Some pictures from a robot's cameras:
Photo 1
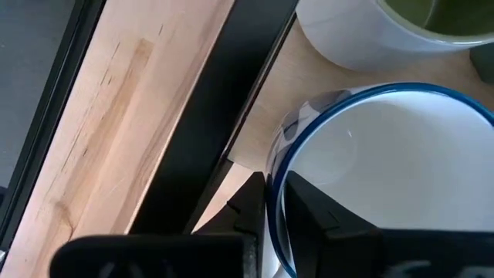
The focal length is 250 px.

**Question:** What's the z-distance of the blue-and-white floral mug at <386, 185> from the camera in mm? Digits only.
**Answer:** 154

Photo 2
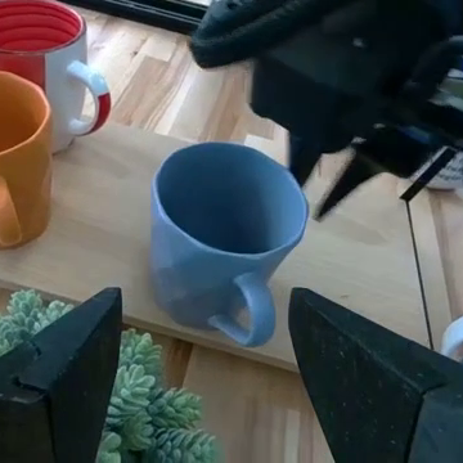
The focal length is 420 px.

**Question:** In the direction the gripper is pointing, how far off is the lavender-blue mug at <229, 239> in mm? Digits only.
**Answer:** 179

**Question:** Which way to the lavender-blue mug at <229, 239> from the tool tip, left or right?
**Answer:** right

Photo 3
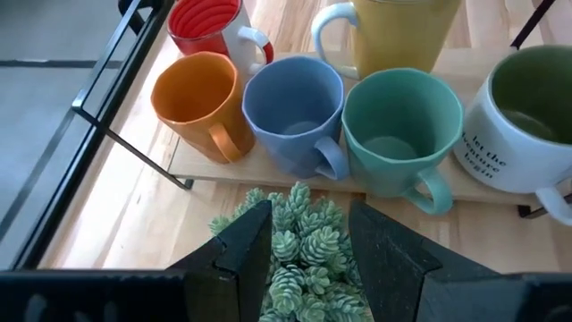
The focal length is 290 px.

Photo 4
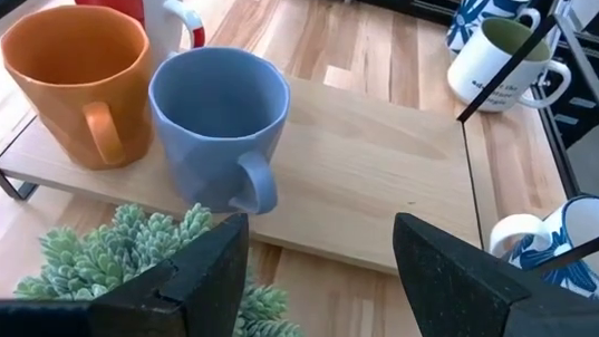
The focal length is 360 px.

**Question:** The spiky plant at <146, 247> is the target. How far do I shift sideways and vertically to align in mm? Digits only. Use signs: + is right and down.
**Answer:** (-85, 46)

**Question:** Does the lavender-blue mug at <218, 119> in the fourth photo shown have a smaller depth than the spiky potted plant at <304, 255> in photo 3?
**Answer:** no

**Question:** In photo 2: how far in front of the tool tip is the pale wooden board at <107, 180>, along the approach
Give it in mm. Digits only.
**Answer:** 256

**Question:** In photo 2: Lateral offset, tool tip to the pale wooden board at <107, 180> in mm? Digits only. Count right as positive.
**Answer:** -68

